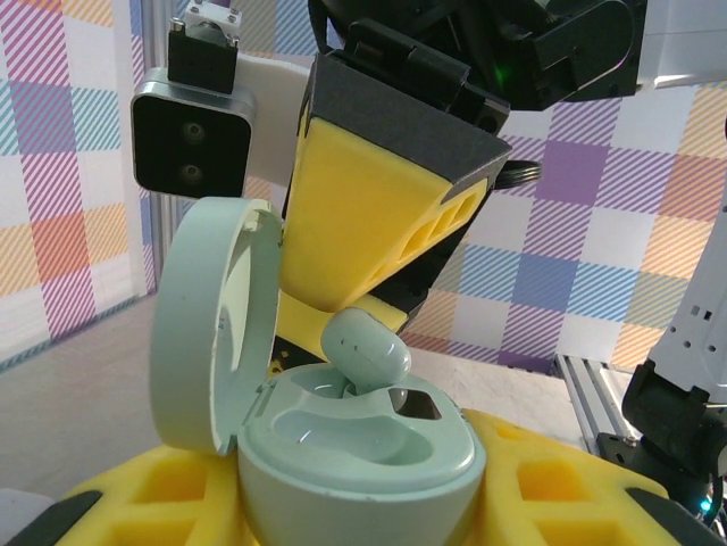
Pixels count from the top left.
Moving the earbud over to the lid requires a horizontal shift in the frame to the left.
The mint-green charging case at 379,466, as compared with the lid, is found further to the right in the image.
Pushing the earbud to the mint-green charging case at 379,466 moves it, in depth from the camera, closer
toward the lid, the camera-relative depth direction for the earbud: closer
